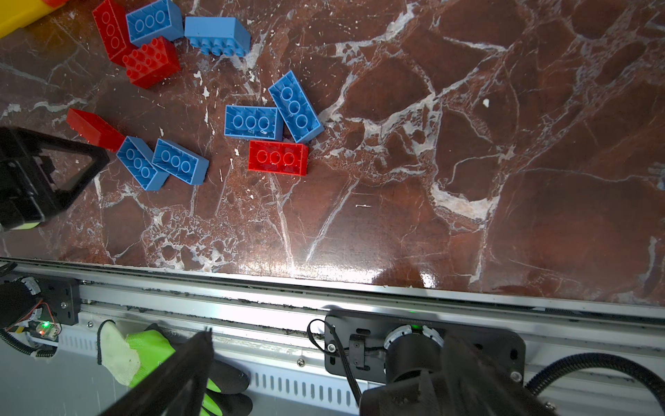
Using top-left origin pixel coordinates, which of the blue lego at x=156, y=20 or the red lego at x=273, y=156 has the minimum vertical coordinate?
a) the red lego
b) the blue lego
b)
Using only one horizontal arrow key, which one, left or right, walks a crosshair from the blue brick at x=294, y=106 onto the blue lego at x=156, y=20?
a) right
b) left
b)
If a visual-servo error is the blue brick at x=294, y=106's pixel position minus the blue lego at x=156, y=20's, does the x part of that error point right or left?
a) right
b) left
a)
